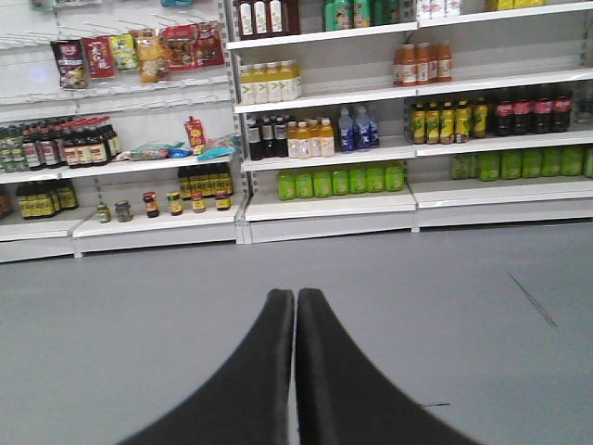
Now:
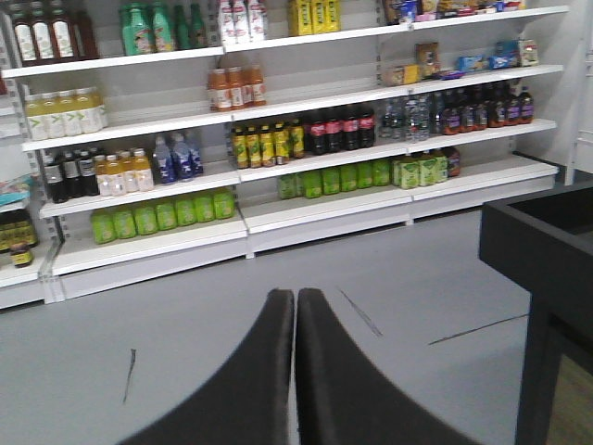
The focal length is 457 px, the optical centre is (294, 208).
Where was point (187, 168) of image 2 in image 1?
[366, 139]
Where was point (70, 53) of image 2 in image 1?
[280, 28]
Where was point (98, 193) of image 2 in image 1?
[287, 155]
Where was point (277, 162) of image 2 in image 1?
[455, 140]
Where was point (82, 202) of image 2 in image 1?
[273, 161]
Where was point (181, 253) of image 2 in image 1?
[350, 217]
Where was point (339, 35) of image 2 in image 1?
[542, 10]
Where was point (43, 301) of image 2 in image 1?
[235, 241]
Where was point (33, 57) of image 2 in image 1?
[251, 31]
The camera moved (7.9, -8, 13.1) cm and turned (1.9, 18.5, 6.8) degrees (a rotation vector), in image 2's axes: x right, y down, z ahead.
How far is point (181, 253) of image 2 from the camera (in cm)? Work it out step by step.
In image 1: (350, 217)
Lens distortion: small
Corrected for the turn = (350, 217) rotated by (-1.9, -18.5, -6.8) degrees = (203, 235)
Disparity in x = 203 - 181 = 22 px
Pixels from centre = 203 - 294 = -91 px
Depth = (focal length * move right - pixels from centre * move ahead) / disparity = (457 * 7.9 - (-91) * 13.1) / 22 = (3610.3 - (-1192.1)) / 22 = 4802.4 / 22 = 218.3 cm
